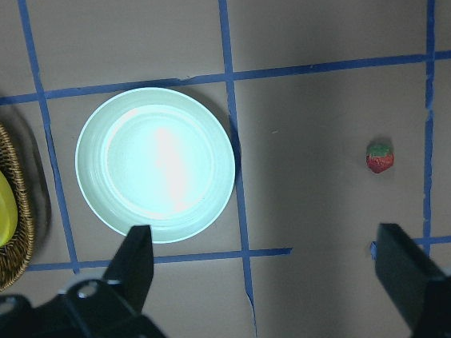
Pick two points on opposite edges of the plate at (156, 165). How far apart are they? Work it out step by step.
Real size ≈ 19.4 cm
Edges: (77, 144), (232, 183)
Size in pixels = sqrt((232 - 77)^2 + (183 - 144)^2) = 160 px
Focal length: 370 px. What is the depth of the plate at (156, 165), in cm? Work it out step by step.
Depth = focal length * real size / size in pixels = 370 * 19.4 / 160 = 44.9 cm
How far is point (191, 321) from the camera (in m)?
0.529
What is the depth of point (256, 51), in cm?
44.1
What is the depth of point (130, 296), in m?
0.115
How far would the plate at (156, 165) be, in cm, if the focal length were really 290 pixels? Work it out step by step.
Depth = focal length * real size / size in pixels = 290 * 19.4 / 160 = 35.2 cm
